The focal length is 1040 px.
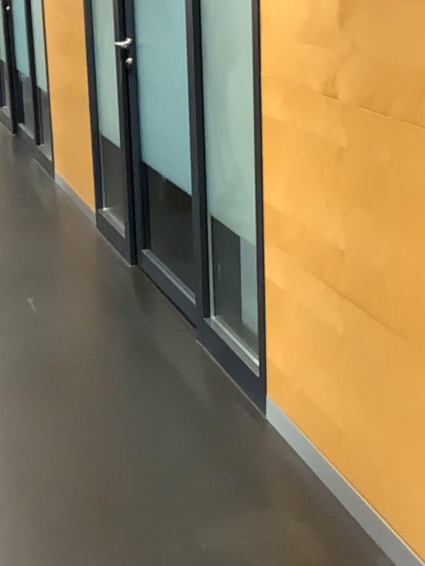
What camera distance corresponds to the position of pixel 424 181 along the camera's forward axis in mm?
2193

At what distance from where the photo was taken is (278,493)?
9.48 feet

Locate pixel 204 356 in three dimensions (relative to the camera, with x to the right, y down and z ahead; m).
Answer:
(-0.03, 0.25, 3.68)

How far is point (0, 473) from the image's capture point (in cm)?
298

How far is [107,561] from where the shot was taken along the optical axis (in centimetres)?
260

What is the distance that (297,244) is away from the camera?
288 centimetres

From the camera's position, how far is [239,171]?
337cm

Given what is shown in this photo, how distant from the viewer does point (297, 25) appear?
8.72ft

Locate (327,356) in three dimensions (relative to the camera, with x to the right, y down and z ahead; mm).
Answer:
(302, 192, 2817)

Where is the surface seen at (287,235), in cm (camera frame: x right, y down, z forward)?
(21, -14, 291)

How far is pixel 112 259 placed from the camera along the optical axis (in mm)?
4729

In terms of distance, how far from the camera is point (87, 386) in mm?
3507
